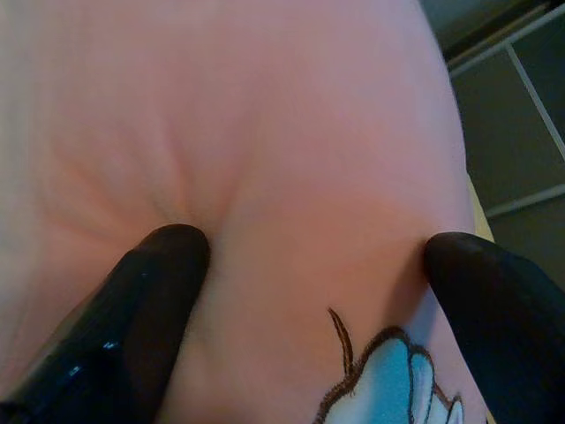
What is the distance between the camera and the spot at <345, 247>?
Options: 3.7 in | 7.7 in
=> 3.7 in
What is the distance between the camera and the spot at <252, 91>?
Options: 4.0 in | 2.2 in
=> 4.0 in
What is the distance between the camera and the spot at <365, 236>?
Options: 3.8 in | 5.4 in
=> 3.8 in
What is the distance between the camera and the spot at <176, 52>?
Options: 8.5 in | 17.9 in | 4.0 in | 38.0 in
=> 4.0 in
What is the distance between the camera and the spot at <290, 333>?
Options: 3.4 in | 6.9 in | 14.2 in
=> 3.4 in
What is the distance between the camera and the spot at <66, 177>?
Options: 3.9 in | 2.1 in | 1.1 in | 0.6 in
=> 3.9 in
